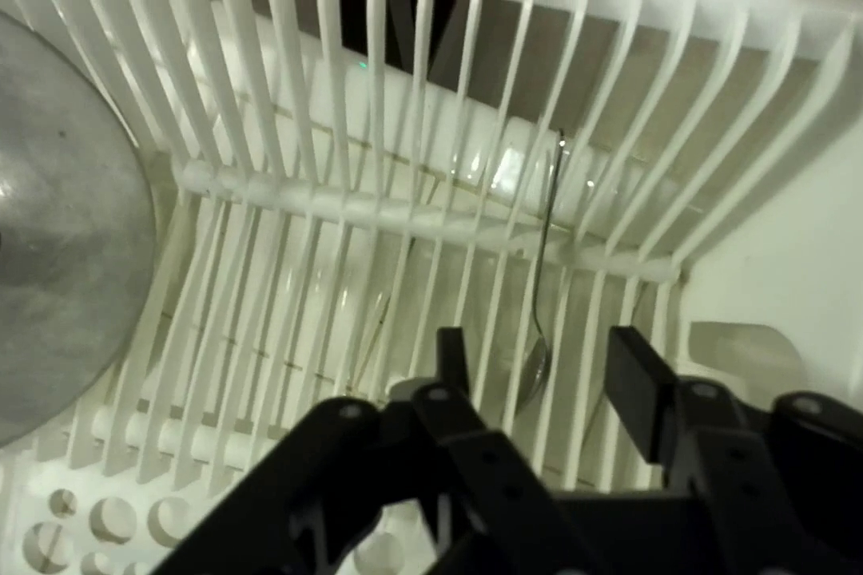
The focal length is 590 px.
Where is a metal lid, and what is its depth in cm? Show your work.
Position in the image: (32, 223)
Edges: (37, 36), (37, 426)
Apparent size = 426 - 36 = 390 px
Actual size ≈ 14.1 cm
Distance = focal length · actual size / apparent size = 590 · 14.1 / 390 = 21.3 cm
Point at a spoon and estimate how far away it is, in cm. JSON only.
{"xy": [534, 373], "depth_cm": 27.3}
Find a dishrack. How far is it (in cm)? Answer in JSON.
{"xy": [814, 272], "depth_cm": 19.4}
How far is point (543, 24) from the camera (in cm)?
18.7
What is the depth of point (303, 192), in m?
0.271
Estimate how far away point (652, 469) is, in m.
0.262
